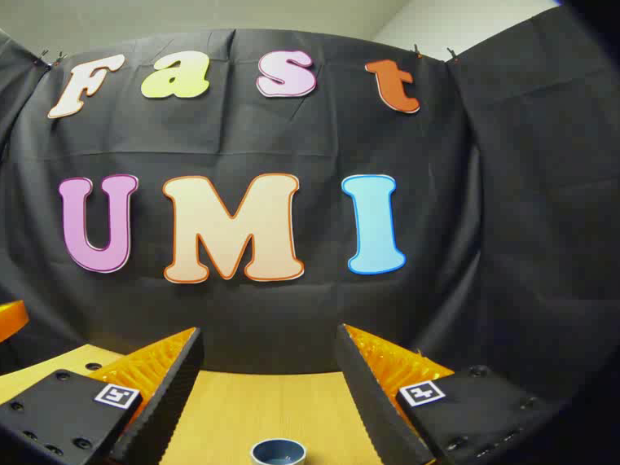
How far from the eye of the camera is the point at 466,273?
736 millimetres

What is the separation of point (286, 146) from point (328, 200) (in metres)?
0.194

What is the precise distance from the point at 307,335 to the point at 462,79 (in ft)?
3.836

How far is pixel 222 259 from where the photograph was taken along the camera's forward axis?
613 millimetres

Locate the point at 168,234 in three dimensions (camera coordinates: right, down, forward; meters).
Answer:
(-0.360, 0.010, 0.599)

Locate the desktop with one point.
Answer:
(239, 421)

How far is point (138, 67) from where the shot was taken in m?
0.545

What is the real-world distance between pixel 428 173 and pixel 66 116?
1.143 meters

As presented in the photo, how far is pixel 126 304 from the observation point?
0.575 meters

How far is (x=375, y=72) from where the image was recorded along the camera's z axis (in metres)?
0.693

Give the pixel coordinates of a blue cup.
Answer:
(278, 457)

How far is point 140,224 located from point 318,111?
599mm

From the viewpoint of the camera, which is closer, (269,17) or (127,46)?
(127,46)

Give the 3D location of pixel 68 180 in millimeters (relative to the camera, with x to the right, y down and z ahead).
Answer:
(-662, -153, 479)

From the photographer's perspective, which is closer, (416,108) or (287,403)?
(287,403)

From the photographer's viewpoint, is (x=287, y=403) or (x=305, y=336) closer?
(x=287, y=403)

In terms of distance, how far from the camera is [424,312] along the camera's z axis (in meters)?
0.710

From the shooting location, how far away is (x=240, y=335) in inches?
24.52

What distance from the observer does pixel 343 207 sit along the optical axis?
66.8 centimetres
